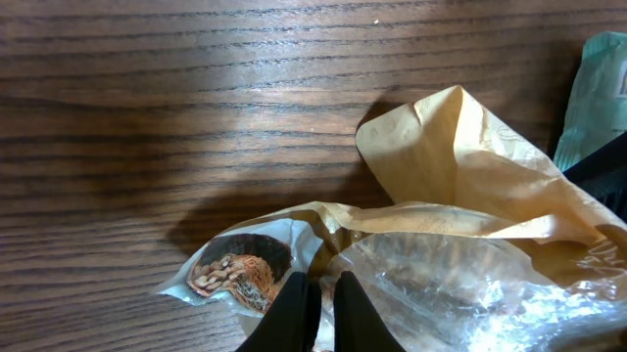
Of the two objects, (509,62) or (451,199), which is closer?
(451,199)

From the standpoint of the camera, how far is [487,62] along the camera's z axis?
0.468 feet

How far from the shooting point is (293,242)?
0.362ft

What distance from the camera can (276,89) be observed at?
0.114m

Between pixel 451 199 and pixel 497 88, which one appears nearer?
pixel 451 199

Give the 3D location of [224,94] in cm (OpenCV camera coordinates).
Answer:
(-3.1, -2.9, 10.9)

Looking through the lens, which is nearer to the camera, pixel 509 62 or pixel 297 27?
pixel 297 27

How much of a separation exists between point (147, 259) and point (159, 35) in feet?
0.250

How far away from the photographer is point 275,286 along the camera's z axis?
11.1 cm

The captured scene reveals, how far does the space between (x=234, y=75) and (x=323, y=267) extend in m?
0.073

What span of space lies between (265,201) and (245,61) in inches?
2.04

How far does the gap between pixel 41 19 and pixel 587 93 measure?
0.719 ft

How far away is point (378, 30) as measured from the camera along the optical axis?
12.2 cm

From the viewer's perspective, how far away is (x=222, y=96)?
10.9 centimetres

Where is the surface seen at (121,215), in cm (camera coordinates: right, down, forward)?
(-6.5, 1.3, 10.7)

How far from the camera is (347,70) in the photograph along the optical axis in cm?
12.1

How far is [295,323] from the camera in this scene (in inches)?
2.59
